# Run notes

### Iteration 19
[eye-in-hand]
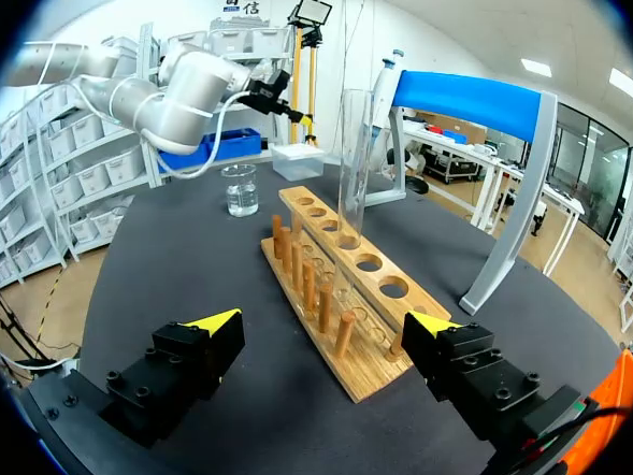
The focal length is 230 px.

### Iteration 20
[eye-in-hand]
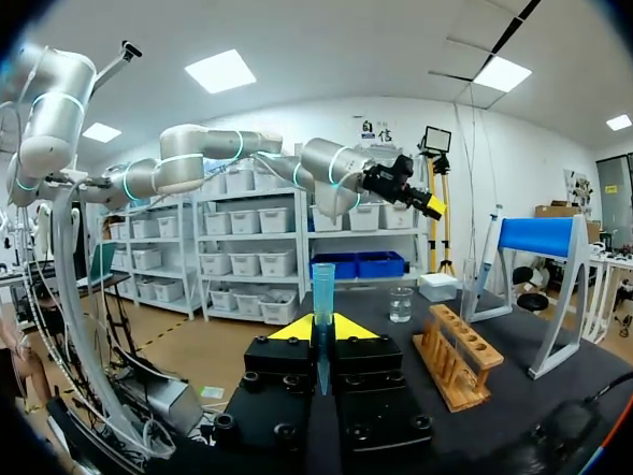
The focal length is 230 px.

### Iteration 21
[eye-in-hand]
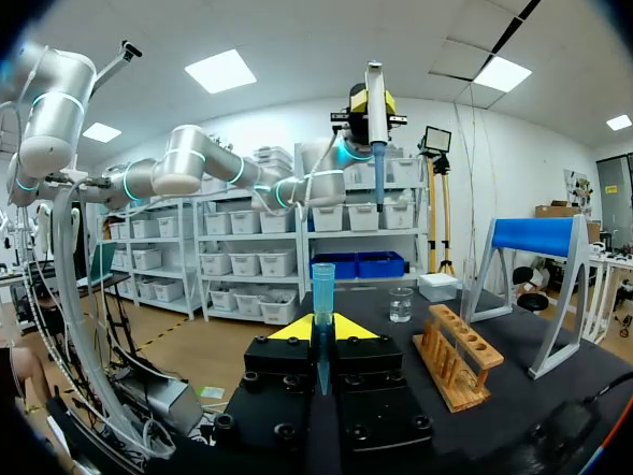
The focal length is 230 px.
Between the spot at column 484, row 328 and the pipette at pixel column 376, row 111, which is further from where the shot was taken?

spot at column 484, row 328

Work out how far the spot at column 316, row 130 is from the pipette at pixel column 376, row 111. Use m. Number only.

2.53

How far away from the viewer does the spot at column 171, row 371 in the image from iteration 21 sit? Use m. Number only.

1.23

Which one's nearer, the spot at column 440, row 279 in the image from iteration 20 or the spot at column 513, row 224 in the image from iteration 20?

spot at column 513, row 224 in the image from iteration 20

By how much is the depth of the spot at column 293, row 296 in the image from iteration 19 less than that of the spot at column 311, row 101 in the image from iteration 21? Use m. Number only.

2.28

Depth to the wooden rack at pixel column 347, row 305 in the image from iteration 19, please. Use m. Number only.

0.22

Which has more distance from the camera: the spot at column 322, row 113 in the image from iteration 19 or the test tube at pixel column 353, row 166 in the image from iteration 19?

spot at column 322, row 113 in the image from iteration 19

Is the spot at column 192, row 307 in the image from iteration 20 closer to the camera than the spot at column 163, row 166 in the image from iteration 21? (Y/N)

N

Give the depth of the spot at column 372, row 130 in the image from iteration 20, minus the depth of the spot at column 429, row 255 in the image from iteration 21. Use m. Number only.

0.57

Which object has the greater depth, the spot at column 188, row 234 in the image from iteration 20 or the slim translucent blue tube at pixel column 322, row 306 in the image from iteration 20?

spot at column 188, row 234 in the image from iteration 20

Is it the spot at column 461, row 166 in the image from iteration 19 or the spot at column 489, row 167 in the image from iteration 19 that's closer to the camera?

spot at column 489, row 167 in the image from iteration 19

